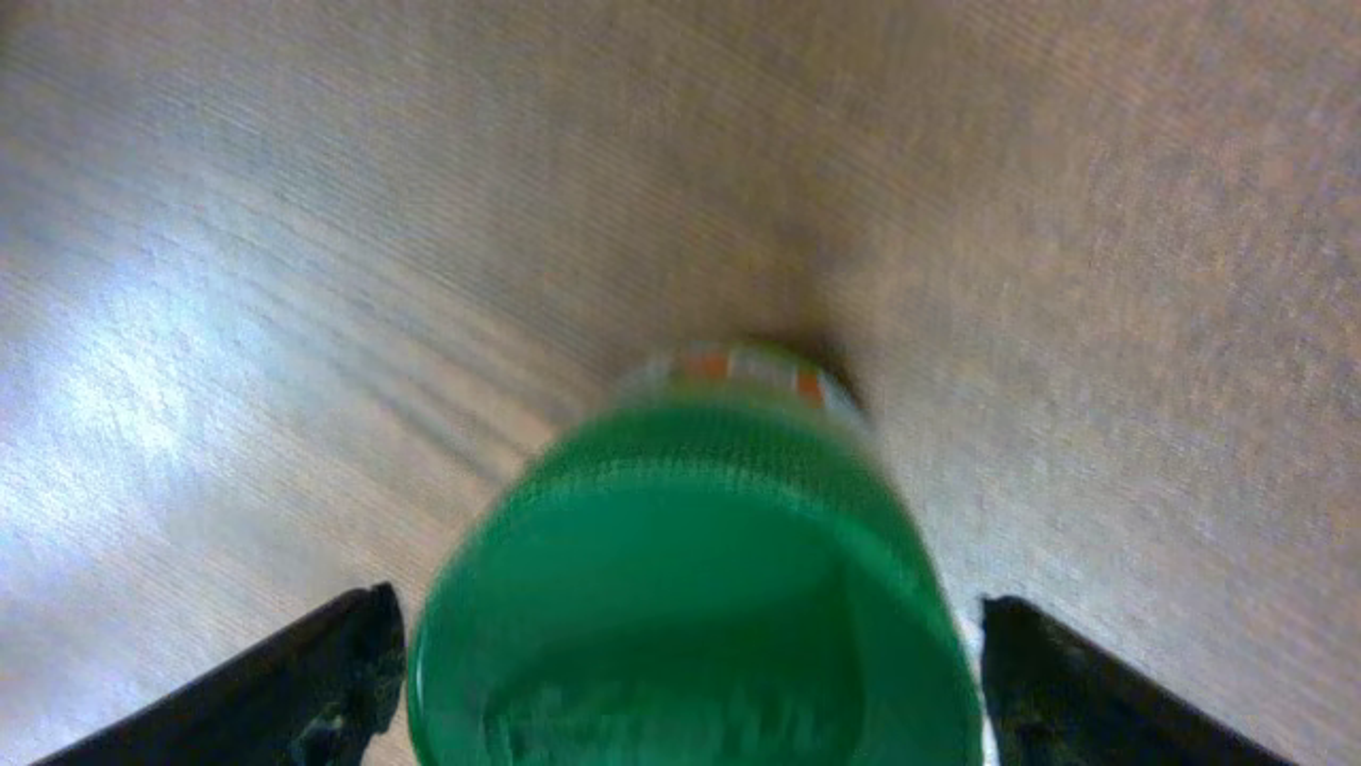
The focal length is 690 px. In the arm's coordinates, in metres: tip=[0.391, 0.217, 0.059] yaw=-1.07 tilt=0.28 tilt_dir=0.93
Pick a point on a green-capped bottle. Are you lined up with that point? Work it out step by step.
Green-capped bottle: pixel (702, 530)
Going straight down, the gripper lands at: (673, 634)
Gap right in the picture ~ 0.006 m
Gap up in the picture ~ 0.023 m
Picture right, in the arm's axes = (cos(yaw), sin(yaw)) = (cos(-1.07), sin(-1.07)) = (0.480, -0.877)
Picture up, in the arm's axes = (-sin(yaw), cos(yaw)) = (0.877, 0.480)
Move = gap right * picture right + gap up * picture up = 0.006 * (0.480, -0.877) + 0.023 * (0.877, 0.480) = (0.023, 0.006) m
Target = tip + move = (0.391, 0.217) + (0.023, 0.006) = (0.414, 0.223) m
Length of the move = sqrt(0.023**2 + 0.006**2) = 0.024 m
Lined up (within 0.02 m)? 0.024 >= 0.02, so no
